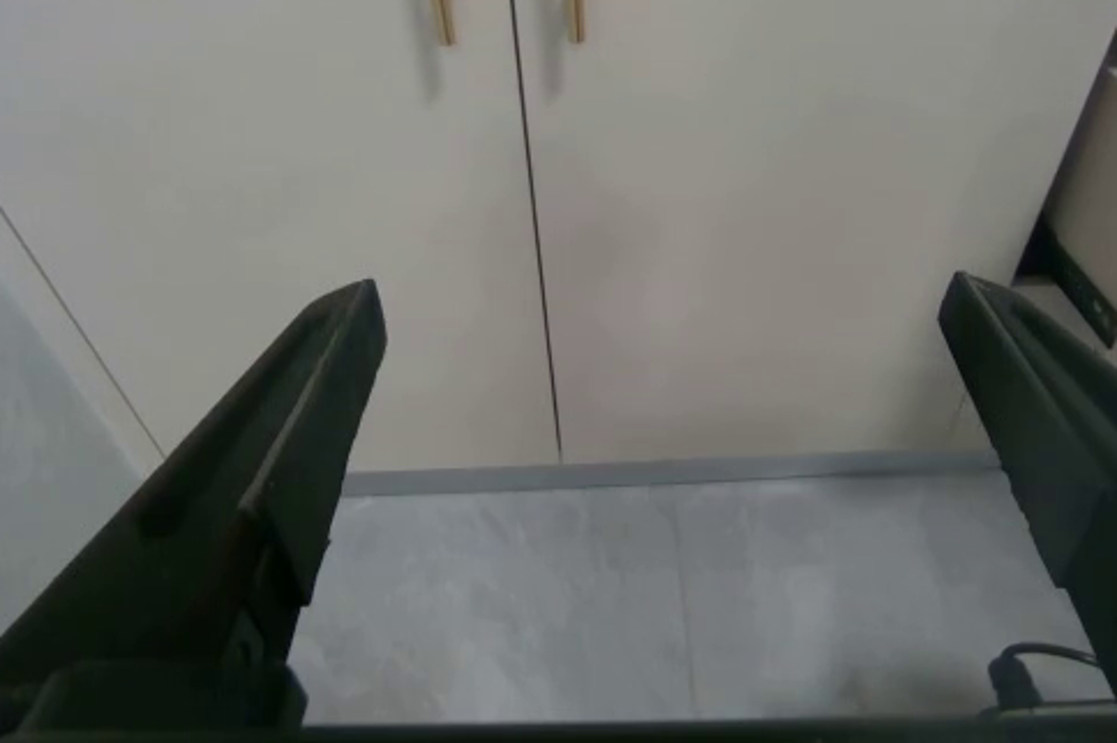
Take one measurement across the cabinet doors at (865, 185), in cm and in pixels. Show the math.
Actual size ≈ 38.7 cm
Edge pixels: (534, 185), (1048, 185)
Apparent size = 1048 − 534 = 514 px
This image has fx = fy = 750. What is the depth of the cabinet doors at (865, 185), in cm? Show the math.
Depth = focal length × actual size ÷ apparent size = 750 × 38.7 ÷ 514 = 56.5 cm
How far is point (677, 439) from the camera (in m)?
0.733
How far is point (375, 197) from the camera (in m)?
0.541
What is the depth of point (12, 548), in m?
0.591
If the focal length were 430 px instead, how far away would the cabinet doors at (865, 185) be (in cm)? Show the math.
Depth = focal length × actual size ÷ apparent size = 430 × 38.7 ÷ 514 = 32.4 cm
